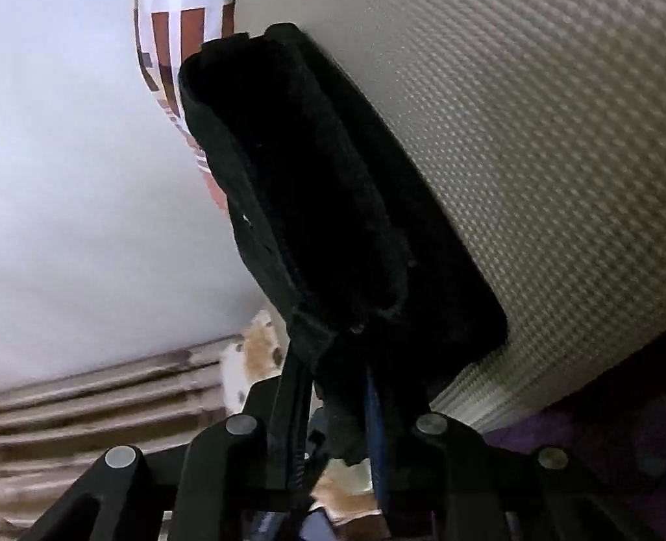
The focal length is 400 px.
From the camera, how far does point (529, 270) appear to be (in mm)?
89

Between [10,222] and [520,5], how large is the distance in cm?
107.1

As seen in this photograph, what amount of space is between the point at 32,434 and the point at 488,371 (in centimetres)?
172.2

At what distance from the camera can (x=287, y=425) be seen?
8.7 cm

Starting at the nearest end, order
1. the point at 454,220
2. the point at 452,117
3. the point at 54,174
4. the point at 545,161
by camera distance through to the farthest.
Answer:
1. the point at 545,161
2. the point at 452,117
3. the point at 454,220
4. the point at 54,174

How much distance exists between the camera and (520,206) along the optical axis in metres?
0.084

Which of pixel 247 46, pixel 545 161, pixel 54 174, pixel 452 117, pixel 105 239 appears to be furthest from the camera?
pixel 105 239

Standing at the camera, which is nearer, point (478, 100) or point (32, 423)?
point (478, 100)

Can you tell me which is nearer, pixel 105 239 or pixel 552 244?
pixel 552 244

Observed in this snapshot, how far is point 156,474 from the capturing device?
0.071 metres

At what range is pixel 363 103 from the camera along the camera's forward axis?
0.152 metres

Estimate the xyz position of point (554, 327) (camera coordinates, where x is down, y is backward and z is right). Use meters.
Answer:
(0.015, -0.088, 0.054)

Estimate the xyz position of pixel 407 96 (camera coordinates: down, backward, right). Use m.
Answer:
(-0.055, -0.118, 0.024)

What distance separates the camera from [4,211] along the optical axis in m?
0.710

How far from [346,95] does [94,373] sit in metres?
1.582

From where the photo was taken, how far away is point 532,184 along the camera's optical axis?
0.077 metres

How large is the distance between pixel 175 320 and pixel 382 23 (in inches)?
52.50

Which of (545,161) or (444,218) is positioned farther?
(444,218)

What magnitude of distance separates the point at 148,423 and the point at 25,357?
0.557 meters

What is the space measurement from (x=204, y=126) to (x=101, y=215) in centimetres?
85.7

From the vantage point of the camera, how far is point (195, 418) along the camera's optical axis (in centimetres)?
127.9

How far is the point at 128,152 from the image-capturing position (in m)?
0.747

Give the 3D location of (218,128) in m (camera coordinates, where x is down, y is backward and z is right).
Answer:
(-0.056, -0.149, -0.046)
